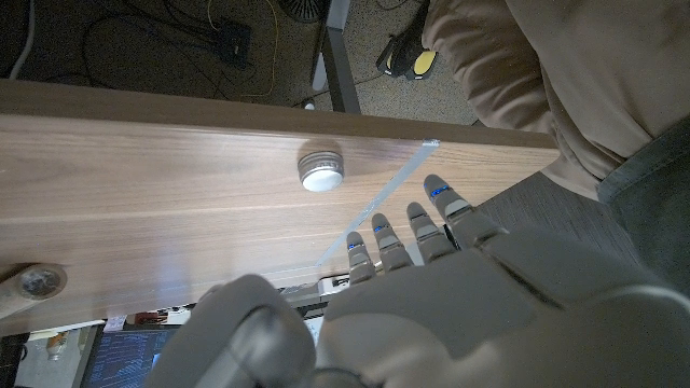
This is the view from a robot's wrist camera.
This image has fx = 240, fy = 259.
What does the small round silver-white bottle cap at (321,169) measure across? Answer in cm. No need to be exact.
4 centimetres
